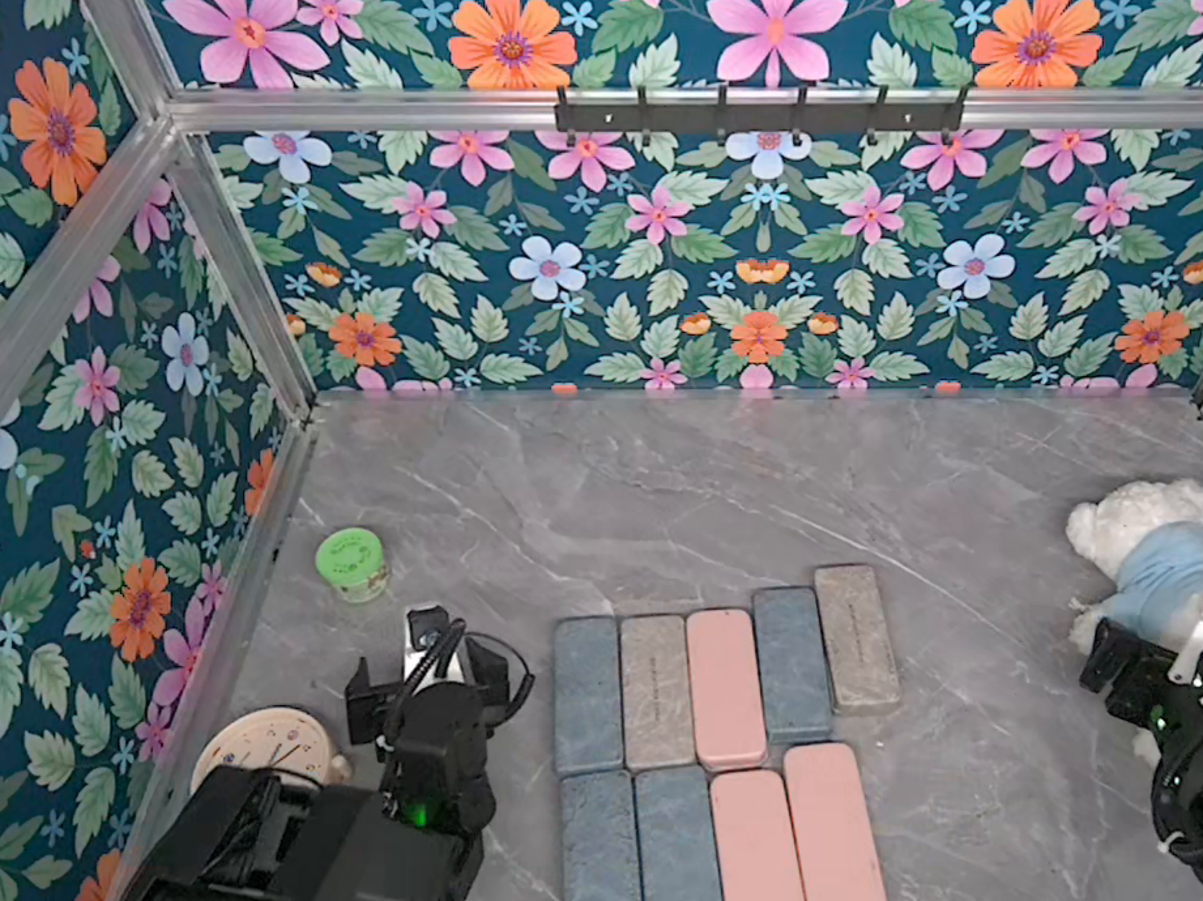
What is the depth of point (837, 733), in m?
0.928
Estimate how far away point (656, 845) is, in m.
0.840
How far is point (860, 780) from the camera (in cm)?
88.2
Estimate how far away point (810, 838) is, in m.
0.850
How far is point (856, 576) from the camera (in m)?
1.017
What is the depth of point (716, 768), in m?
0.898
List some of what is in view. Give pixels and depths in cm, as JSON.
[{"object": "grey case with red glasses", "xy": [587, 695], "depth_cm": 93.0}, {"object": "grey case with black glasses", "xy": [655, 648], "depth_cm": 96.0}, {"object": "green case with black glasses", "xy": [858, 654], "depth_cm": 95.9}, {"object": "green case with olive glasses", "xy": [790, 661], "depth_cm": 94.8}, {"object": "grey case with yellow glasses", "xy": [675, 811], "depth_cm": 85.8}, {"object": "pink case with brown glasses", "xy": [724, 662], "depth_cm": 95.4}]
